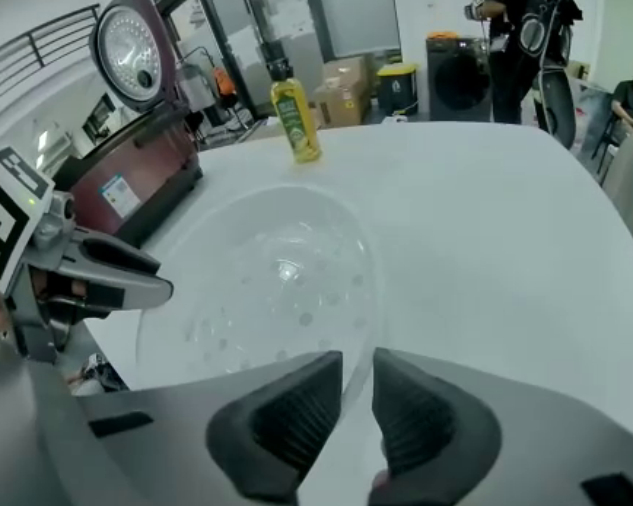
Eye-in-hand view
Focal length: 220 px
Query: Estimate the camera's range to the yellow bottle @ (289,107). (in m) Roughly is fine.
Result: about 0.31 metres
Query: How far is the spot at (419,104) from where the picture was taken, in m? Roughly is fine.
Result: about 2.02 metres
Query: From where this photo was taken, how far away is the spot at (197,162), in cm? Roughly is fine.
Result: about 46 centimetres
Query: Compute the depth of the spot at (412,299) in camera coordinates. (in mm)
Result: about 176 millimetres
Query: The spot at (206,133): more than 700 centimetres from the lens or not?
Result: no
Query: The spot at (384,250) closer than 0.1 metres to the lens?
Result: no
